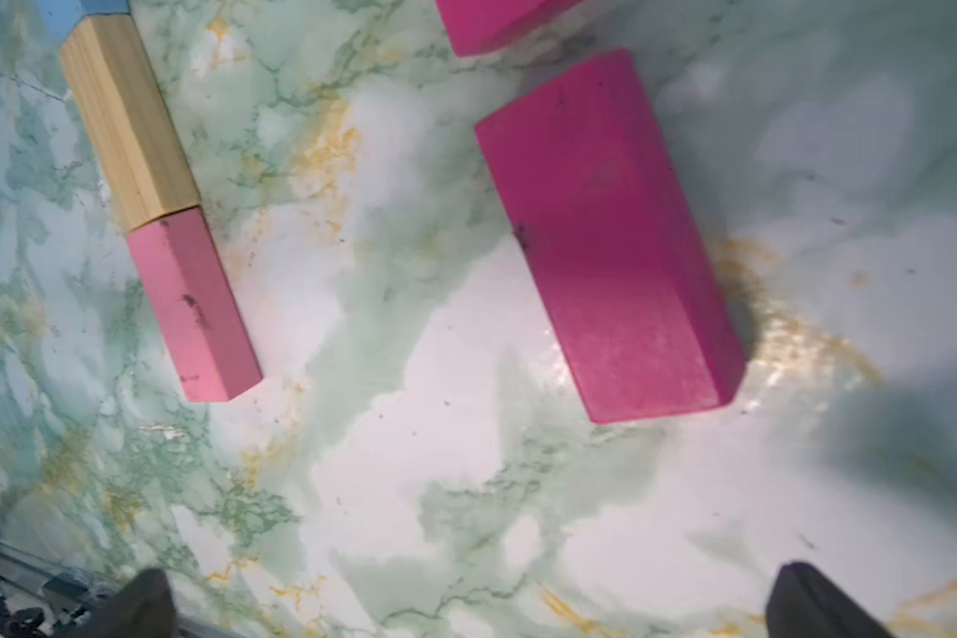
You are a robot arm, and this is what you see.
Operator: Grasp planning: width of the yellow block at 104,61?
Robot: 2.7 centimetres
